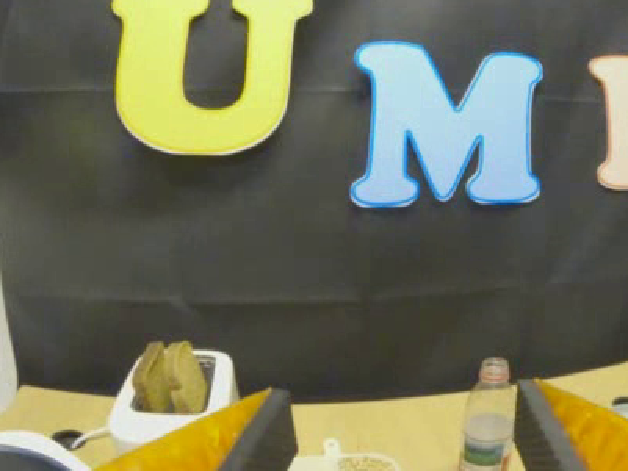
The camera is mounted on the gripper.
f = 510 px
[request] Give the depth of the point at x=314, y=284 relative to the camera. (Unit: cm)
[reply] about 90.3 centimeters
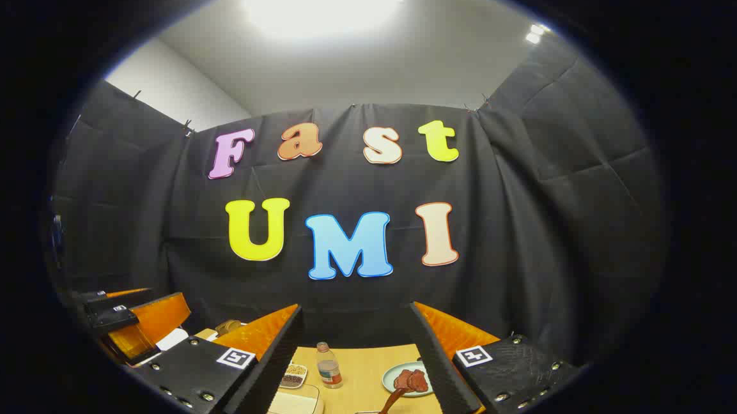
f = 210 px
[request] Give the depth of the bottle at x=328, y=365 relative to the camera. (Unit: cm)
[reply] about 39.4 centimeters
